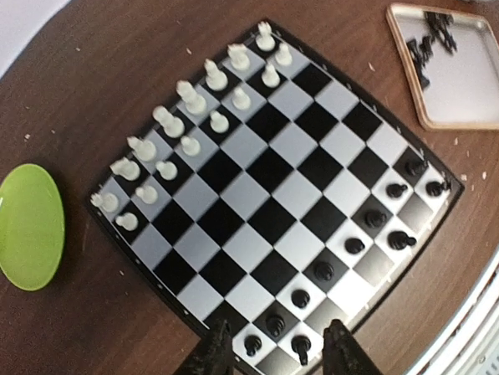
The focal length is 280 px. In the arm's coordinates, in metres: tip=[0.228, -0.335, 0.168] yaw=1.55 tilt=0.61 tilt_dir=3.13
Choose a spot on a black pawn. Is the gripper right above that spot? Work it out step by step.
Black pawn: pixel (302, 345)
Going straight down, the gripper lands at: (279, 279)
Offset right in the image ≈ 0.019 m
Offset up in the image ≈ -0.059 m
Image right, in the arm's axes = (cos(yaw), sin(yaw)) = (cos(1.55), sin(1.55)) = (0.021, 1.000)
Image up, in the arm's axes = (-sin(yaw), cos(yaw)) = (-1.000, 0.021)
Move = offset right × image right + offset up × image up = 0.019 × (0.021, 1.000) + (-0.059) × (-1.000, 0.021) = (0.059, 0.018) m
Goal = tip + move = (0.228, -0.335) + (0.059, 0.018) = (0.287, -0.317) m
Distance to move = √(0.059² + 0.018²) = 0.062 m
Lined up (within 0.02 m)? 0.062 ≥ 0.02, so no
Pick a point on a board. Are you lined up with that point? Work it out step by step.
Board: pixel (273, 195)
Going straight down, the gripper lands at: (279, 279)
Offset right in the image ≈ -0.006 m
Offset up in the image ≈ 0.073 m
Image right, in the arm's axes = (cos(yaw), sin(yaw)) = (cos(1.55), sin(1.55)) = (0.021, 1.000)
Image up, in the arm's axes = (-sin(yaw), cos(yaw)) = (-1.000, 0.021)
Move = offset right × image right + offset up × image up = -0.006 × (0.021, 1.000) + 0.073 × (-1.000, 0.021) = (-0.073, -0.004) m
Goal = tip + move = (0.228, -0.335) + (-0.073, -0.004) = (0.155, -0.339) m
Distance to move = √((-0.073)² + (-0.004)²) = 0.073 m
Lined up (within 0.02 m)? 0.073 ≥ 0.02, so no
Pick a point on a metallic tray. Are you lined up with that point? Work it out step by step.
Metallic tray: pixel (470, 94)
Going straight down, the gripper lands at: (279, 279)
Offset right in the image ≈ 0.237 m
Offset up in the image ≈ 0.198 m
Image right, in the arm's axes = (cos(yaw), sin(yaw)) = (cos(1.55), sin(1.55)) = (0.021, 1.000)
Image up, in the arm's axes = (-sin(yaw), cos(yaw)) = (-1.000, 0.021)
Move = offset right × image right + offset up × image up = 0.237 × (0.021, 1.000) + 0.198 × (-1.000, 0.021) = (-0.193, 0.241) m
Goal = tip + move = (0.228, -0.335) + (-0.193, 0.241) = (0.035, -0.094) m
Distance to move = √((-0.193)² + 0.241²) = 0.309 m
Lined up (within 0.02 m)? 0.309 ≥ 0.02, so no
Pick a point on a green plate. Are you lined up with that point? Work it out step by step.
Green plate: pixel (32, 220)
Going straight down, the gripper lands at: (279, 279)
Offset right in the image ≈ -0.298 m
Offset up in the image ≈ 0.042 m
Image right, in the arm's axes = (cos(yaw), sin(yaw)) = (cos(1.55), sin(1.55)) = (0.021, 1.000)
Image up, in the arm's axes = (-sin(yaw), cos(yaw)) = (-1.000, 0.021)
Move = offset right × image right + offset up × image up = -0.298 × (0.021, 1.000) + 0.042 × (-1.000, 0.021) = (-0.048, -0.297) m
Goal = tip + move = (0.228, -0.335) + (-0.048, -0.297) = (0.180, -0.632) m
Distance to move = √((-0.048)² + (-0.297)²) = 0.301 m
Lined up (within 0.02 m)? 0.301 ≥ 0.02, so no
